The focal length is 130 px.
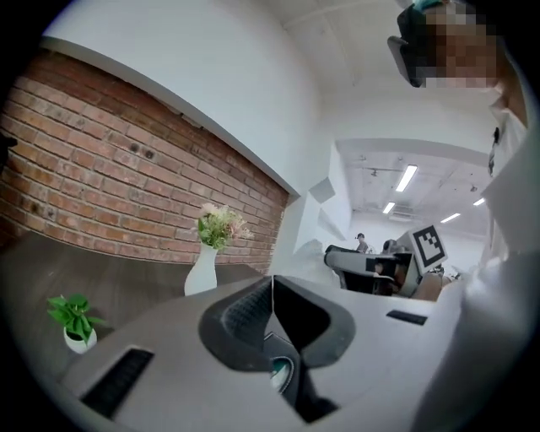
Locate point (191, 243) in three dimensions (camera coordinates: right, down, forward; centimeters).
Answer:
(-40.2, 13.7, 58.8)

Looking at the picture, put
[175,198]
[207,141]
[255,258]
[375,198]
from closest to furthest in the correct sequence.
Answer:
[175,198] < [207,141] < [255,258] < [375,198]

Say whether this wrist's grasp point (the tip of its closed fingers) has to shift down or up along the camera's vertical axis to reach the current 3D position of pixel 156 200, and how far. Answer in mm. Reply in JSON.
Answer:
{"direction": "up", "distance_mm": 124}

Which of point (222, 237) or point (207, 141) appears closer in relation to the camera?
point (222, 237)

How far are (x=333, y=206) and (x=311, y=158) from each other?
4.174 feet

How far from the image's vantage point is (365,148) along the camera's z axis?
1.089m

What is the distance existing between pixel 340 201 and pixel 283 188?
6.729 feet

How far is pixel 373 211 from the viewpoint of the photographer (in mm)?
4718

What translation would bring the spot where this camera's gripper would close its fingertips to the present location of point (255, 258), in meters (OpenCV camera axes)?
(-0.128, 0.281, 0.875)

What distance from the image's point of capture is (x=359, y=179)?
10.574 ft

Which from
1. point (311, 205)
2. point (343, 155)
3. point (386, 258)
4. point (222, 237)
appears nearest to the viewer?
point (386, 258)

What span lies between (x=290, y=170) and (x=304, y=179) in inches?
9.85

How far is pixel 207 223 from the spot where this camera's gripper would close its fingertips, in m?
0.287

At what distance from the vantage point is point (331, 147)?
1060 mm

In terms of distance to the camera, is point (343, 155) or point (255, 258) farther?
point (343, 155)

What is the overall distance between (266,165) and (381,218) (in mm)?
6195

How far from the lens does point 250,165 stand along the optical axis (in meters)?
0.809

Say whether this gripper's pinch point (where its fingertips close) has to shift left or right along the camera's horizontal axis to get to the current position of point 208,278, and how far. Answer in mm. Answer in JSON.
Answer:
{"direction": "left", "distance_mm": 198}

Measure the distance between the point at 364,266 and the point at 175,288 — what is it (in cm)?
53.9

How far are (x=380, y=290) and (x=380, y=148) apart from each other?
1.540 metres

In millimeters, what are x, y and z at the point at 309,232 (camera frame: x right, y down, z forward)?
(392, 158, 1248)

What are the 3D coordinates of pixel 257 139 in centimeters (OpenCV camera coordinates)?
(-7.0, -43.3, 64.9)

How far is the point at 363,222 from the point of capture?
4.977 metres

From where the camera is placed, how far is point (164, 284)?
340 mm

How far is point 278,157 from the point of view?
806 millimetres

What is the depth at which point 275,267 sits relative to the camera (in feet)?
3.657

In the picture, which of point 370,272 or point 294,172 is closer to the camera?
point 370,272
